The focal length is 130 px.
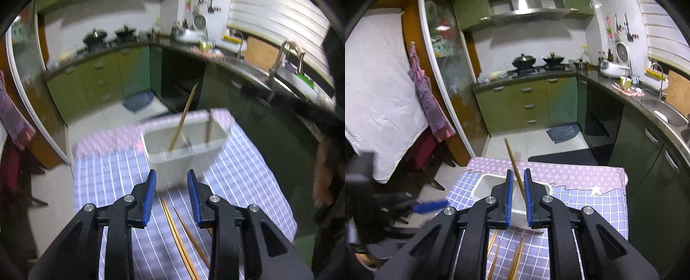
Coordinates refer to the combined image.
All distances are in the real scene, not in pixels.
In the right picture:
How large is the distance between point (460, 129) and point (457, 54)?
0.891 meters

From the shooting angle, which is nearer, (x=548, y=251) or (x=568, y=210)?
(x=568, y=210)

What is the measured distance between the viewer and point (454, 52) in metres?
1.108

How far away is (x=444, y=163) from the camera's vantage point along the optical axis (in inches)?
68.20

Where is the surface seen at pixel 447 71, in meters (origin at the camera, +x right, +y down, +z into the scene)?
(-0.656, -0.674, 1.009)

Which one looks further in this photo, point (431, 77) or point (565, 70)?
point (565, 70)

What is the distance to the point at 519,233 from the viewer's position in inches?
11.33

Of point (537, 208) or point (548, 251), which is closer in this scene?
point (537, 208)

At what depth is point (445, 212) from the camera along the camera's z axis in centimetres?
6.4

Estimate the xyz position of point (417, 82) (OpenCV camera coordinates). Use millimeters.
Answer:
(-861, -528, 840)

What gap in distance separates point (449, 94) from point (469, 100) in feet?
1.325

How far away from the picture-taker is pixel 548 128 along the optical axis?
187.2cm

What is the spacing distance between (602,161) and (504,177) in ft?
3.967

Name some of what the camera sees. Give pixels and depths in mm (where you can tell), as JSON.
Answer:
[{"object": "pink patterned strip", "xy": [571, 172], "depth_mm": 404}, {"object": "bin", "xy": [483, 183], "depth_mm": 264}, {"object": "leaning chopstick", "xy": [514, 163]}]

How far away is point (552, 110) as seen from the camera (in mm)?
1664

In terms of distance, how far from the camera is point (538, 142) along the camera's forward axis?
171.3 cm

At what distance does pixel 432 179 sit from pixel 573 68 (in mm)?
2229

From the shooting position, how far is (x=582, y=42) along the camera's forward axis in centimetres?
142.8
